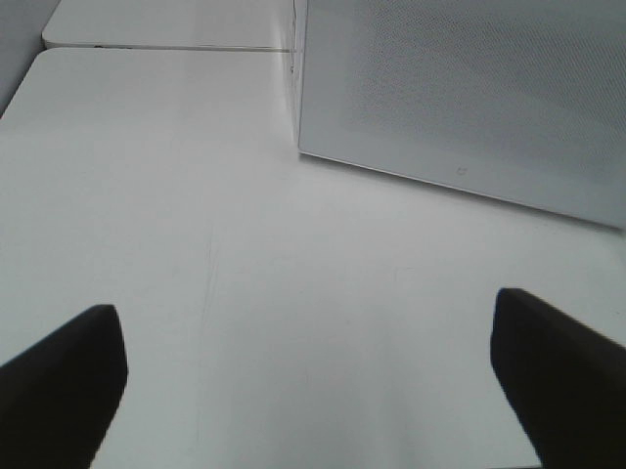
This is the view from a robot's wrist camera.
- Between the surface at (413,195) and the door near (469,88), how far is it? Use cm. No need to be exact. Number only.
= 13
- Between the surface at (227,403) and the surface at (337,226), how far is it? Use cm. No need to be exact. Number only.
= 19
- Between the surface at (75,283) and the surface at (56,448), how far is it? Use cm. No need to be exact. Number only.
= 36
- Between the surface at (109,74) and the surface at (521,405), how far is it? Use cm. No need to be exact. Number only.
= 65
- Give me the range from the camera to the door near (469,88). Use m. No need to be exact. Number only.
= 0.42
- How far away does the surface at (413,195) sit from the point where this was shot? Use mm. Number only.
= 505
